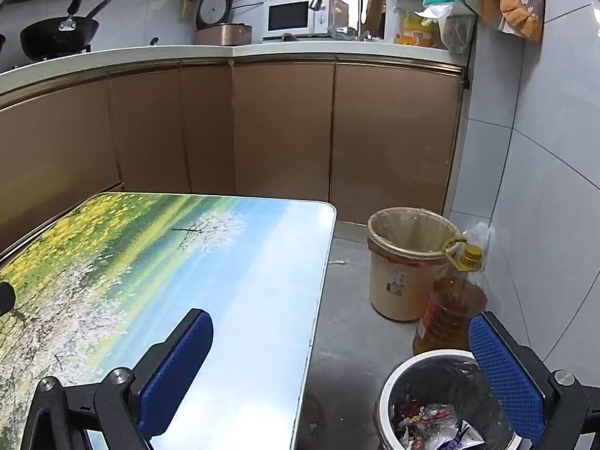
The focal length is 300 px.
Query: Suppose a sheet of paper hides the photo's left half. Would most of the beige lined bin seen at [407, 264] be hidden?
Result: no
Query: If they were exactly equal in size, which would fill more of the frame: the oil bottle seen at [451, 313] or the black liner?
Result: the black liner
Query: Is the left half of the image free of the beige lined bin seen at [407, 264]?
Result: yes
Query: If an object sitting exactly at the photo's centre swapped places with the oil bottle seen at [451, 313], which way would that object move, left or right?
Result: right
